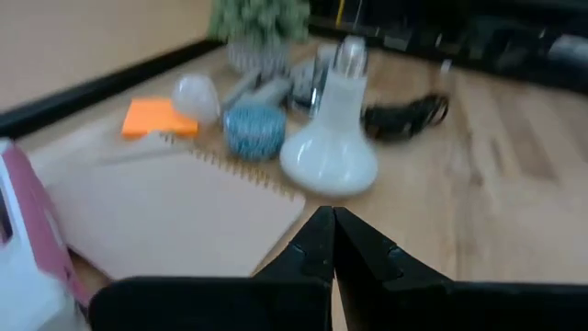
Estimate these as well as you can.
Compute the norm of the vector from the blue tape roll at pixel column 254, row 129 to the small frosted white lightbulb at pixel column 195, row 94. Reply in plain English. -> Around 0.083 m, point to point.
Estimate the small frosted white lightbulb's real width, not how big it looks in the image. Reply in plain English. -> I'd estimate 0.053 m.
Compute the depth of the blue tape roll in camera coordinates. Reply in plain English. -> That's 0.277 m.
